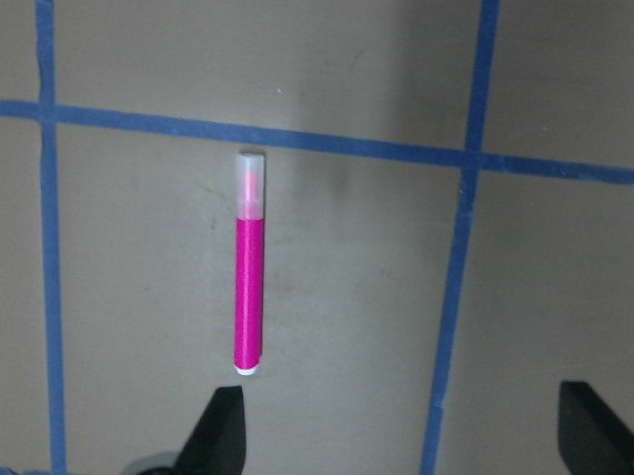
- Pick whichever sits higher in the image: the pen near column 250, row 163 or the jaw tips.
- the pen near column 250, row 163
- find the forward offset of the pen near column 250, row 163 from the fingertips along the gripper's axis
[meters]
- around 0.134 m
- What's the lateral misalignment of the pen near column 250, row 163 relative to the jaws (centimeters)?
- 7.3 cm left
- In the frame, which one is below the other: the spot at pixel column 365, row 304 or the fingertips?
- the fingertips
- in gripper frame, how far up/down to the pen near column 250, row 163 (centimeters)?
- 6.9 cm up
